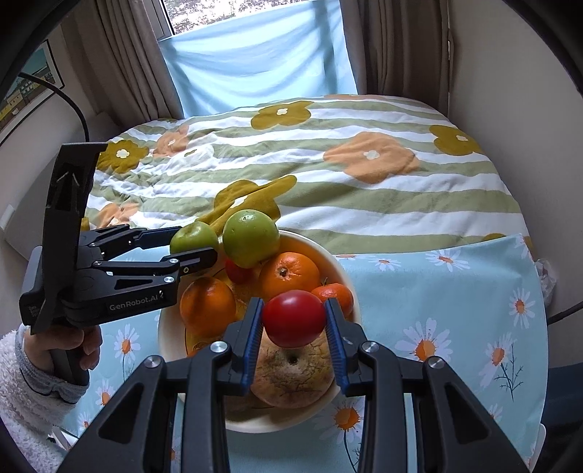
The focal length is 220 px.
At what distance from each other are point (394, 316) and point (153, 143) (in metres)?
1.33

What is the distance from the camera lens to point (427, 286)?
206 mm

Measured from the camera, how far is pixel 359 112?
75.6cm

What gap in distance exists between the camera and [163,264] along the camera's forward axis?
14.6cm

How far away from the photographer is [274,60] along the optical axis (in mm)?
957

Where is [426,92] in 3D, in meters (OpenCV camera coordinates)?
(0.745, -0.867, 0.847)

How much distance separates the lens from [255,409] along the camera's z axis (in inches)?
6.32

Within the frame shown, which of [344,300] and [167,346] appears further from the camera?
[167,346]

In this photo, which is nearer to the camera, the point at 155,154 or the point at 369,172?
the point at 369,172

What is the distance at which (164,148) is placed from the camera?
0.93 m

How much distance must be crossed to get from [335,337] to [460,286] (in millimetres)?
204

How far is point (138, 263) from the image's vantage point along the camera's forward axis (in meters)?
0.14

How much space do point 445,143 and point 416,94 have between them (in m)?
0.58

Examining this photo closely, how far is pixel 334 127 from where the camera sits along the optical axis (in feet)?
2.38

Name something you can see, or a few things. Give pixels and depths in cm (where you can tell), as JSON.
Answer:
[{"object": "small red fruit", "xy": [237, 271], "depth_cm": 22.7}, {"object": "blue curtain", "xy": [255, 55]}, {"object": "striped flower blanket", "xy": [364, 182], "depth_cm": 54.3}, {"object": "green apple", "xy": [193, 237], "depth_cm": 19.1}, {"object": "yellowish russet apple", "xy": [292, 375], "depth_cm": 13.1}, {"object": "cream bowl", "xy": [328, 255], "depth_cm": 20.9}]

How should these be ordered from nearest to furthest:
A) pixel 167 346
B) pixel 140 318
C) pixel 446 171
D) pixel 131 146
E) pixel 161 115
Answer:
pixel 167 346 < pixel 140 318 < pixel 446 171 < pixel 131 146 < pixel 161 115

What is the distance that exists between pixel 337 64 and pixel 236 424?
1505 millimetres

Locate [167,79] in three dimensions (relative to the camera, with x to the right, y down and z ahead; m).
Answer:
(-0.790, -1.074, 0.938)
